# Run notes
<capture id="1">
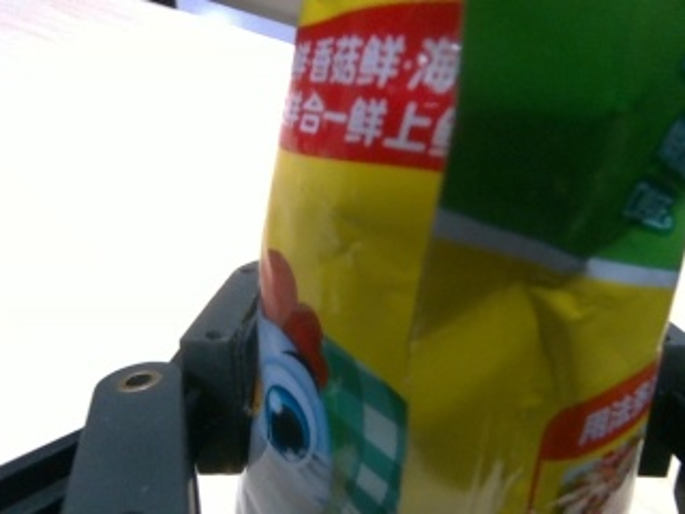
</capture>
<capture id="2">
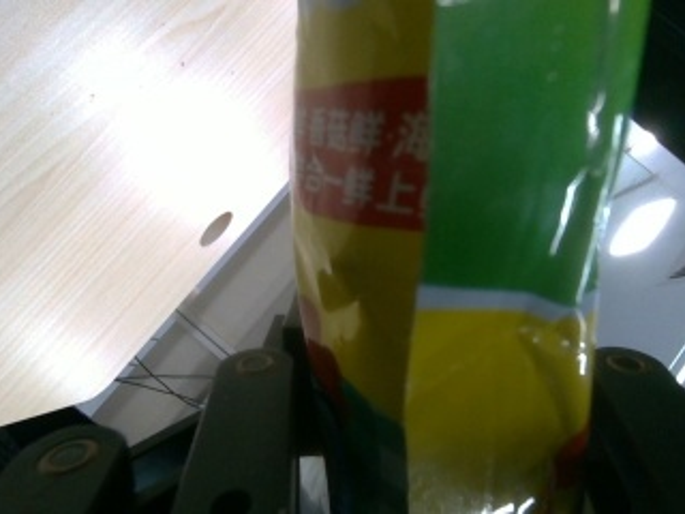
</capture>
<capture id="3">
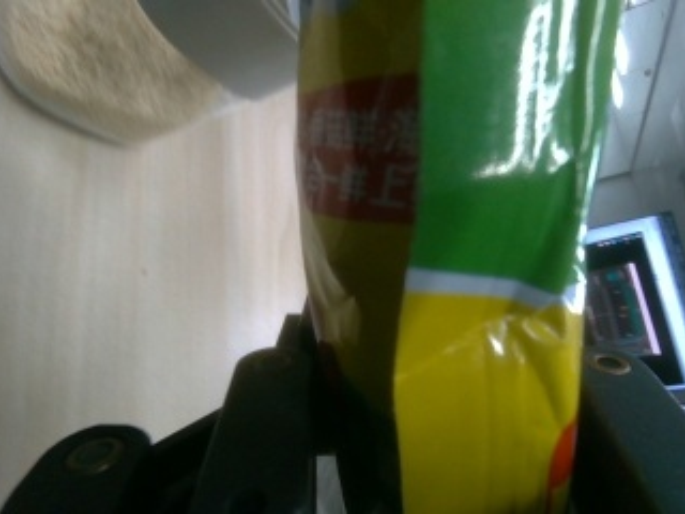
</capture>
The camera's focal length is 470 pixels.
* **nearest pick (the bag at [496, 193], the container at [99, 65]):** The bag.
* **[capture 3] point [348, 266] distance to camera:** 61 mm.
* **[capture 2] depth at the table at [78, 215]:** 324 mm.
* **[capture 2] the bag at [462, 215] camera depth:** 53 mm.
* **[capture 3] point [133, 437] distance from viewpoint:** 66 mm.
